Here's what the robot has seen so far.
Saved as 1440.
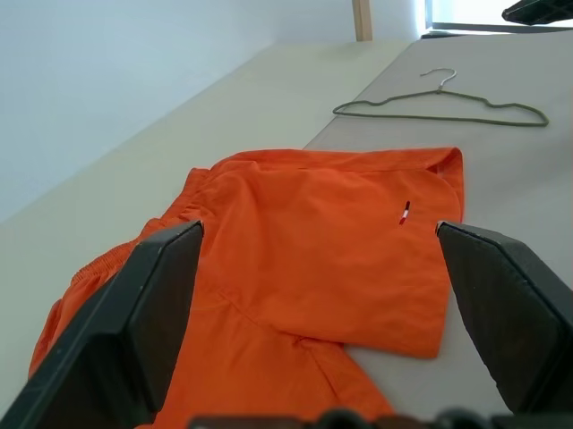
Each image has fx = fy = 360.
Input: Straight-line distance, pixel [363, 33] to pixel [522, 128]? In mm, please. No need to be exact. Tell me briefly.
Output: The estimated distance from pixel [522, 128] to pixel [363, 33] is 503mm.
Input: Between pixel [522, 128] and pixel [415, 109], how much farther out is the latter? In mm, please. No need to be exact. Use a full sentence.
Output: Relative to the camera, pixel [415, 109] is deeper than pixel [522, 128] by 99mm.
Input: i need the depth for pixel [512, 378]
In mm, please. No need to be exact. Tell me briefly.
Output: The z-distance from the camera to pixel [512, 378] is 71mm.
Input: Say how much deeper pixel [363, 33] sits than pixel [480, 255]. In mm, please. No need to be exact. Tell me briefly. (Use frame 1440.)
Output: The range offset of pixel [363, 33] beyond pixel [480, 255] is 715mm.
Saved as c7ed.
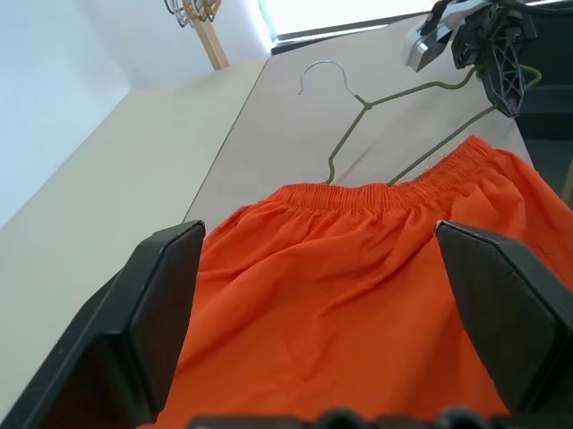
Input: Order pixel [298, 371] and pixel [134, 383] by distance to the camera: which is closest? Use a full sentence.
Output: Pixel [298, 371] and pixel [134, 383] differ in depth, and the closer of them is pixel [134, 383].
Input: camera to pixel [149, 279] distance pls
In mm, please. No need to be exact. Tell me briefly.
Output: The depth of pixel [149, 279] is 68mm.
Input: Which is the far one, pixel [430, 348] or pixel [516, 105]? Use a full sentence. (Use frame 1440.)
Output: Comparing pixel [516, 105] and pixel [430, 348], the more distant object is pixel [516, 105].
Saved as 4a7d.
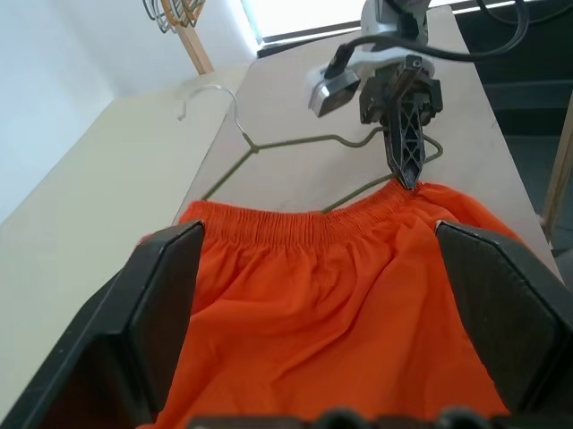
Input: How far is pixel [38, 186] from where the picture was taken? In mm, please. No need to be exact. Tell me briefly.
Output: The estimated depth of pixel [38, 186] from the camera is 703mm.
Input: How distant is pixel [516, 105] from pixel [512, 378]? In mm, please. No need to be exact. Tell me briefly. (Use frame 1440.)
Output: The Euclidean distance from pixel [512, 378] to pixel [516, 105] measures 496mm.
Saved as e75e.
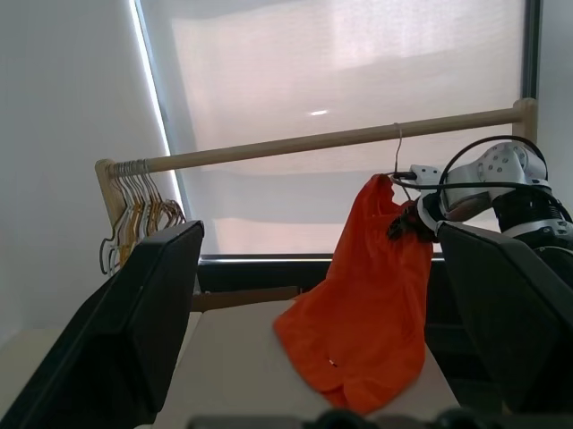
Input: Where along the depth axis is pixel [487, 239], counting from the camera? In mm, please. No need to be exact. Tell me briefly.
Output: In this image, the depth of pixel [487, 239] is roughly 82mm.
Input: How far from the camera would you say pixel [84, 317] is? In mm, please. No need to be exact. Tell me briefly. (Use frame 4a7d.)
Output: The depth at pixel [84, 317] is 63mm.
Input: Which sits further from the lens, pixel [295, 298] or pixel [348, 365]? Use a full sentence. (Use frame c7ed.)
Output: Comparing pixel [348, 365] with pixel [295, 298], the object at greater depth is pixel [295, 298].
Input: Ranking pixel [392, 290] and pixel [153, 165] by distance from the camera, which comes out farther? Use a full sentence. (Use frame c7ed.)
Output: Of pixel [392, 290] and pixel [153, 165], the one farther from the camera is pixel [153, 165].
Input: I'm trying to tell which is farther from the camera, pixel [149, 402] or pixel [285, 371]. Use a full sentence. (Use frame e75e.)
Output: Checking pixel [149, 402] against pixel [285, 371], the farther from the camera turns out to be pixel [285, 371].
